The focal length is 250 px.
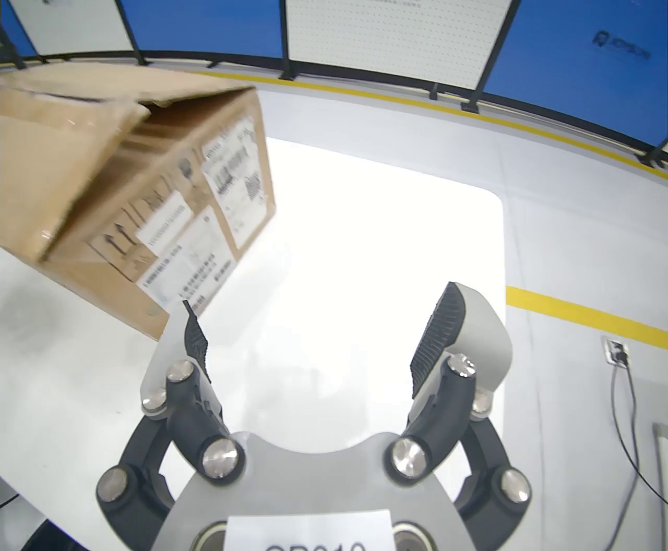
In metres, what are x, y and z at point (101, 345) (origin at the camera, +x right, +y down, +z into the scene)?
(-0.250, 0.079, 0.269)

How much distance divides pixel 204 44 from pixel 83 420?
116.67 inches

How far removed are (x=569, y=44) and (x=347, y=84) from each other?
5.164 feet

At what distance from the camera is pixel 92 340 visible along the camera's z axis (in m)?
0.272

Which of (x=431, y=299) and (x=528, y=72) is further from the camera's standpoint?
(x=528, y=72)

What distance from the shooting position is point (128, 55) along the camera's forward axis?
7.332ft

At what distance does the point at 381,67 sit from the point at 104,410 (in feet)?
8.296

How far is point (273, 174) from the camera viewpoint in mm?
427

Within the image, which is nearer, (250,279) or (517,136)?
(250,279)

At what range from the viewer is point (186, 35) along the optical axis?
2043 millimetres

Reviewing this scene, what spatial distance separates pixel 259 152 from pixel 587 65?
8.446 feet

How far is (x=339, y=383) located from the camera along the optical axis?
25.4 centimetres

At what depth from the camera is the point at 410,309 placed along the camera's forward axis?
297mm

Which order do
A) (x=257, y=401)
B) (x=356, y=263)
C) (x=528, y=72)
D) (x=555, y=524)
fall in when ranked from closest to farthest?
1. (x=257, y=401)
2. (x=356, y=263)
3. (x=555, y=524)
4. (x=528, y=72)

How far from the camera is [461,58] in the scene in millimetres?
1727

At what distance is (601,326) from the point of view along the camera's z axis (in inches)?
35.29

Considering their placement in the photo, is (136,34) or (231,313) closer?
(231,313)

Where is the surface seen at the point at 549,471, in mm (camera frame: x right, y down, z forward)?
(596, 535, 631)

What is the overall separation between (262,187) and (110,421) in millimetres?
292

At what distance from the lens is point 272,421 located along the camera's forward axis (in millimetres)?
236

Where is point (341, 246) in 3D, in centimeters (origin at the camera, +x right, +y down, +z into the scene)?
(1.6, -3.4, 34.5)

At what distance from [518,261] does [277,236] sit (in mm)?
1228

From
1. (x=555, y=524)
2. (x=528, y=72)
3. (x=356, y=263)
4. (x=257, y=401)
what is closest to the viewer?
(x=257, y=401)
